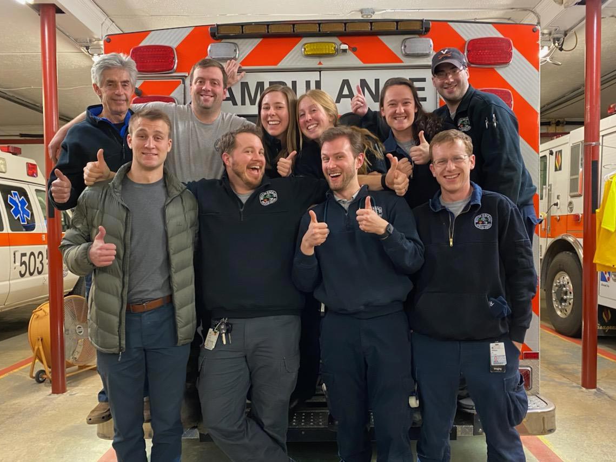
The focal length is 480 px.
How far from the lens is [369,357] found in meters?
2.34

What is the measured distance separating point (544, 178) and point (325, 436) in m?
6.54

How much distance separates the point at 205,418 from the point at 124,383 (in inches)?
17.4

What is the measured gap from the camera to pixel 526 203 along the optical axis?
280 centimetres

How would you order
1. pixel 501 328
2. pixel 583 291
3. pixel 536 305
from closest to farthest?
1. pixel 501 328
2. pixel 536 305
3. pixel 583 291

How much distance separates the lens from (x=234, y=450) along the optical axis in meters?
2.46

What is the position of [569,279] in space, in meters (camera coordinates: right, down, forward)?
(3.72, 0.70, 6.77)

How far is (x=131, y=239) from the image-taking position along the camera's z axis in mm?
2427

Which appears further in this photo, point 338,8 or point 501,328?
point 338,8

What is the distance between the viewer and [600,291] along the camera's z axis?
20.6 ft

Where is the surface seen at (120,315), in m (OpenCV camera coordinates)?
(-0.91, 0.41, 2.34)

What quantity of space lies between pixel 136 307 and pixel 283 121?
1304mm

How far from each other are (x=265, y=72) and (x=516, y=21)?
5679 mm

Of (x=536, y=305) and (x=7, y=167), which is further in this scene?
(x=7, y=167)

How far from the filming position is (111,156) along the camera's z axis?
269 centimetres

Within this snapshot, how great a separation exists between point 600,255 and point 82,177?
492cm

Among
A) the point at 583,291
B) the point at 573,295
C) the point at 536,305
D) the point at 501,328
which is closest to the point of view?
the point at 501,328

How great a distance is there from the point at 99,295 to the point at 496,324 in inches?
76.1

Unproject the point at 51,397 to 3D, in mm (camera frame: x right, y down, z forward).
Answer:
(-2643, 1718, 4986)

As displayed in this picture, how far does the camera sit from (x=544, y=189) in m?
7.68

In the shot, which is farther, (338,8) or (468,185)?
(338,8)

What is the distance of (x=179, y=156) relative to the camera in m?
2.92

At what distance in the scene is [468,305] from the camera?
231cm
